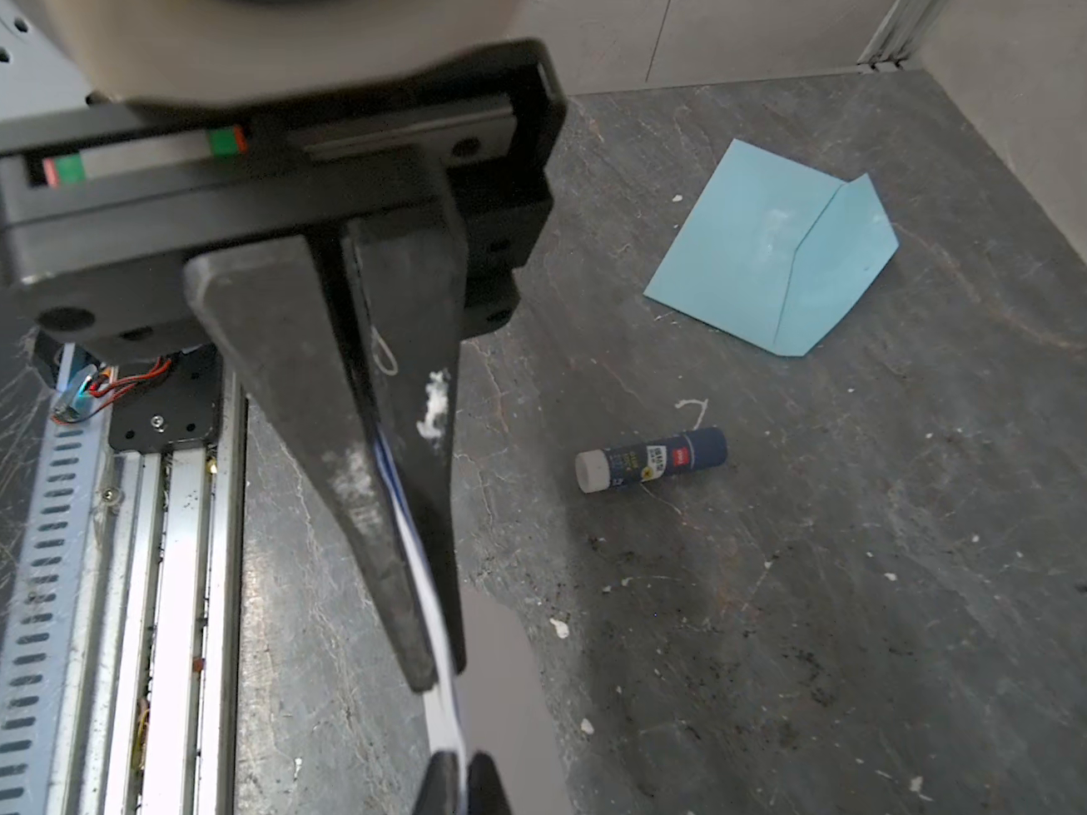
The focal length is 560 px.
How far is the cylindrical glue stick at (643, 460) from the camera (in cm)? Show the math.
Physical size ≈ 10.3 cm
Edges: (576, 474), (726, 444)
Size in the image = √((726 - 576)² + (474 - 444)²) = 153 px
Distance = focal length × physical size / size in the image = 560 × 10.3 / 153 = 37.7 cm
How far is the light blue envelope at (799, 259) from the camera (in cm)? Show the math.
Physical size ≈ 15.3 cm
Edges: (697, 201), (861, 295)
Size in the image = √((861 - 697)² + (295 - 201)²) = 189 px
Distance = focal length × physical size / size in the image = 560 × 15.3 / 189 = 45.3 cm
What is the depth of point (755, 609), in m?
0.346
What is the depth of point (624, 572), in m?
0.355
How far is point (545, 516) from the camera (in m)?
0.370
